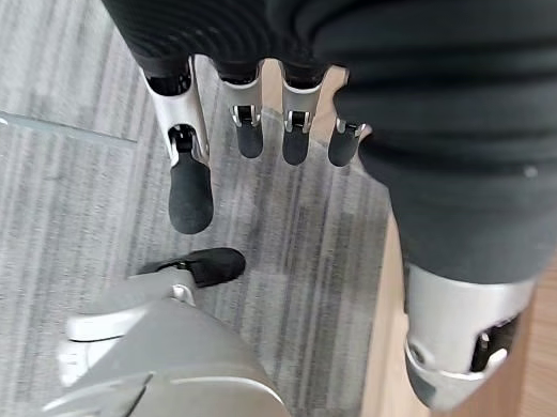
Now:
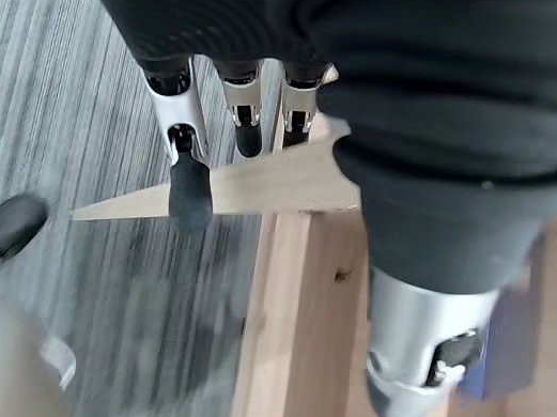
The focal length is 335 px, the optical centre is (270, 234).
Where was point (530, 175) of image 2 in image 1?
on the gripper
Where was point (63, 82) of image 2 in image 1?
hidden
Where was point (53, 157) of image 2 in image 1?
hidden
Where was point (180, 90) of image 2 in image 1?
on the gripper
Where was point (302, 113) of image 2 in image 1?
on the gripper
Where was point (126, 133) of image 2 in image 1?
hidden
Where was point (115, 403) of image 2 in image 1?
hidden
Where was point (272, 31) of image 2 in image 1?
on the gripper
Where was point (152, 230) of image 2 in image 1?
[274, 220]
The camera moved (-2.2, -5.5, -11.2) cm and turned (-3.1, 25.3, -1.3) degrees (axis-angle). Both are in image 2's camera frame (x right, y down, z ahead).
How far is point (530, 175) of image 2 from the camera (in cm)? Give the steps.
Match in image 1: it moves with the camera, so can't triangulate
Depth: about 4.8 cm
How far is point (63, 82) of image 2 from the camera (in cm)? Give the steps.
Match in image 1: hidden, so can't triangulate
Depth: about 58.1 cm
